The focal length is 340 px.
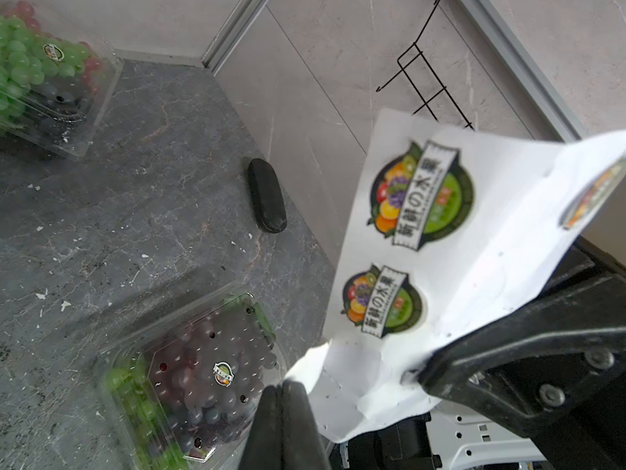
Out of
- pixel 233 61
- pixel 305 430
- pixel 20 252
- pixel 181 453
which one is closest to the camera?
pixel 305 430

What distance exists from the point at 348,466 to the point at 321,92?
25.80 inches

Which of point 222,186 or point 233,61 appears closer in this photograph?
point 222,186

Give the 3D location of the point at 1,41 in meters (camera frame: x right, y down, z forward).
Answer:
(-0.344, -0.200, 0.333)

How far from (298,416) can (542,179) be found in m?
0.07

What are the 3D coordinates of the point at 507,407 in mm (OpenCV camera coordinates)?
(68, 56, 129)

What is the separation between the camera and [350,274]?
8.5 centimetres

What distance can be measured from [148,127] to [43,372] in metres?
0.38

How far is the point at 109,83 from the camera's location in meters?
0.44

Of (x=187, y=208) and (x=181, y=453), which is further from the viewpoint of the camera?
(x=187, y=208)

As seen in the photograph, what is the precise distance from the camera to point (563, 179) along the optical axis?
0.07 meters

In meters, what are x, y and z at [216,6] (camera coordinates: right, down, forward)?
(-0.207, -0.459, 0.684)

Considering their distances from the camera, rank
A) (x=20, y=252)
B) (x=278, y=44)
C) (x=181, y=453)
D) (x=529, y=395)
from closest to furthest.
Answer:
(x=529, y=395) < (x=181, y=453) < (x=20, y=252) < (x=278, y=44)

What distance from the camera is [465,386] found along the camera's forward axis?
0.11 m

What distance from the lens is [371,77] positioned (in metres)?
0.69

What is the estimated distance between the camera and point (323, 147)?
776mm

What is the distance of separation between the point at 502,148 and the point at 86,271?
440 mm

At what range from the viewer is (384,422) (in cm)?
12.2

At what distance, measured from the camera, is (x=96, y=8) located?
19.88 inches

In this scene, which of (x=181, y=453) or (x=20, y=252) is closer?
(x=181, y=453)

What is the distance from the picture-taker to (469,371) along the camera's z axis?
4.10 inches

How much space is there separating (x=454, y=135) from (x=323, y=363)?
73 millimetres

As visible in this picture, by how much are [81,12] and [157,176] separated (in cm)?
27.7
